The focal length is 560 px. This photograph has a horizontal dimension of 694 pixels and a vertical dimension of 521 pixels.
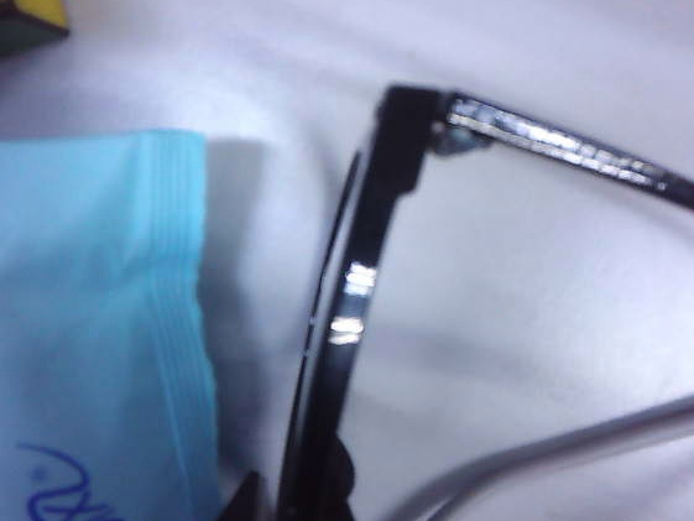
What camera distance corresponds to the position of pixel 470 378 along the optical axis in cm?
11.8

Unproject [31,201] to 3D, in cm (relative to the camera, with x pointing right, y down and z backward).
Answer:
(-4.5, -0.9, -8.1)

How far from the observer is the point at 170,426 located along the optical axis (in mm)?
97

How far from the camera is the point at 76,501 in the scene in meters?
0.087

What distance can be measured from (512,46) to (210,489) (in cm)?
9.9

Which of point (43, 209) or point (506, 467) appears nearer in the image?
point (43, 209)

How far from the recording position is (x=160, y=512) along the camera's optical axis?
9.5 cm

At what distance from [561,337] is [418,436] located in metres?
0.037

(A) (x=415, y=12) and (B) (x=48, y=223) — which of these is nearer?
(B) (x=48, y=223)

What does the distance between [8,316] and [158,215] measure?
0.026m

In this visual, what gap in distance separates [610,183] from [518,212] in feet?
0.059

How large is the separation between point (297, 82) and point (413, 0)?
0.026m

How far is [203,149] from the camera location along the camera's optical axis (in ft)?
0.301

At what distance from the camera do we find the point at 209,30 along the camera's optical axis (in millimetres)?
109

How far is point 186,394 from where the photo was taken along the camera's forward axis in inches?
3.93

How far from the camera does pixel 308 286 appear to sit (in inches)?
4.60

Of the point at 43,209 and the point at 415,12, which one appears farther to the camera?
the point at 415,12

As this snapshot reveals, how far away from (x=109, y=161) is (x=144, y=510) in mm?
57

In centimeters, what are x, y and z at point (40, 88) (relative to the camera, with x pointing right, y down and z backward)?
(-6.1, -3.4, -11.3)

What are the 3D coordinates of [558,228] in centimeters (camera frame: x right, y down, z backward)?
(4.2, -0.6, -11.1)

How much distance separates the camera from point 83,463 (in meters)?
0.088
